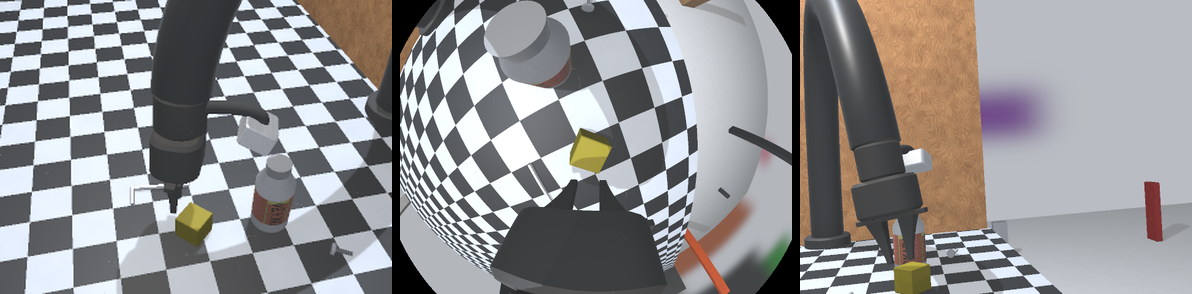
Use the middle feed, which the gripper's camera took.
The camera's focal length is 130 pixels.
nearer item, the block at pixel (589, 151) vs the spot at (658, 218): The block at pixel (589, 151)
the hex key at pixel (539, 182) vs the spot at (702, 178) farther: The spot at (702, 178)
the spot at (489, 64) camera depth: 10.5 centimeters
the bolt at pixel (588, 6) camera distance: 9.0 centimeters
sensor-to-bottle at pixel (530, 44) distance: 3.8 centimeters
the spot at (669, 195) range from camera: 22.8 centimeters
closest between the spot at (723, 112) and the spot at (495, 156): The spot at (495, 156)
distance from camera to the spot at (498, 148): 14.5 centimeters
